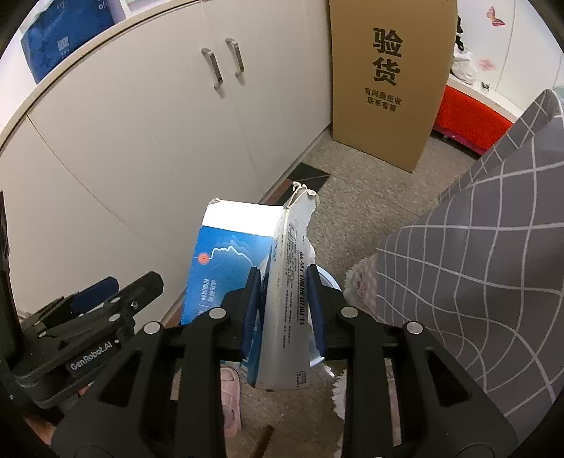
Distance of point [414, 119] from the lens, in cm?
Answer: 67.1 centimeters
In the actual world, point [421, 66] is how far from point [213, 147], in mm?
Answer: 717 millimeters
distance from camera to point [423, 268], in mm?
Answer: 190 millimeters
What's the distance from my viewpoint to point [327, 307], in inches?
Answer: 3.3 inches
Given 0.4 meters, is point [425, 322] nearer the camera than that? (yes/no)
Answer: Yes
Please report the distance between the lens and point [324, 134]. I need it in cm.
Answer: 103.3 centimeters
